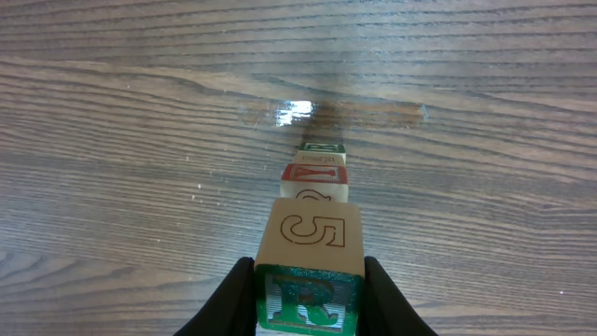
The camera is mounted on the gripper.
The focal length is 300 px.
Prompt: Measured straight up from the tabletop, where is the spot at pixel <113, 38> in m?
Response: Its height is 0.000 m.

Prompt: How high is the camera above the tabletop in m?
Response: The camera is at 0.214 m.

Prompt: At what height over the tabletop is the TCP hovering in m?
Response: The tips are 0.131 m up.

